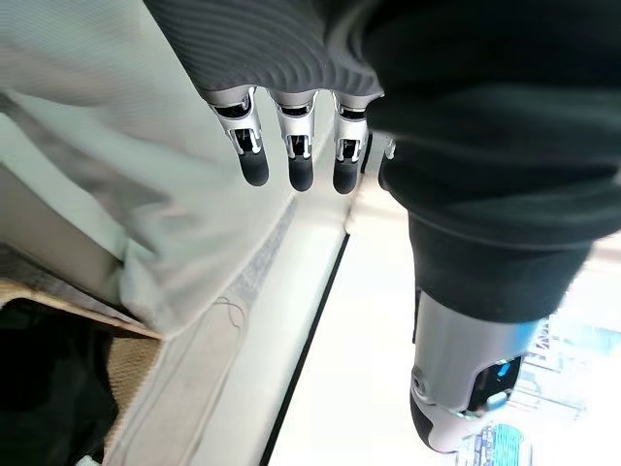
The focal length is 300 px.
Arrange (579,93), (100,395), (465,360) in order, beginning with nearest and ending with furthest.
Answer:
(579,93)
(465,360)
(100,395)

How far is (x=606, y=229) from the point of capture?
0.155ft

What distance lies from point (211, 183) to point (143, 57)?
0.136 m

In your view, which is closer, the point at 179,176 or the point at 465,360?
the point at 465,360

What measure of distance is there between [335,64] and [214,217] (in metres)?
0.350

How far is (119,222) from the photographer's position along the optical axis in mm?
401

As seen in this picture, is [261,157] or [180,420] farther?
[180,420]

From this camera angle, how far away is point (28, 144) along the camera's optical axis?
300 mm

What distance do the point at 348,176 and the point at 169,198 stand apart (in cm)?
26.1

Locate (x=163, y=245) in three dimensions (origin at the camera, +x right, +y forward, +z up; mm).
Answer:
(-214, 406, 9)

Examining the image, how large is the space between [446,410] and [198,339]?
1.090m

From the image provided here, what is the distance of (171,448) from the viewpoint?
1.025 meters

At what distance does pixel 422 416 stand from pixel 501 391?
21mm

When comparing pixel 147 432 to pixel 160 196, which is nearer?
pixel 160 196

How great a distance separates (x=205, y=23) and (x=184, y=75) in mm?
235

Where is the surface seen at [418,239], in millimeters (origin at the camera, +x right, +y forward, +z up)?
(20, 61, 3)

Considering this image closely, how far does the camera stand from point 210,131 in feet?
0.998

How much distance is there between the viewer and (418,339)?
7.3 centimetres

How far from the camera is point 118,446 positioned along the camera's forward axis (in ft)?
2.658

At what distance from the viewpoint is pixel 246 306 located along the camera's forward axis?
128.5cm

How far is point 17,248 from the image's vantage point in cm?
34.4

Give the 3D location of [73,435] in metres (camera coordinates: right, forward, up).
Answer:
(-0.310, 0.369, -0.227)

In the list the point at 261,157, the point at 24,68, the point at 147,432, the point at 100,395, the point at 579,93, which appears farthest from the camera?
the point at 147,432
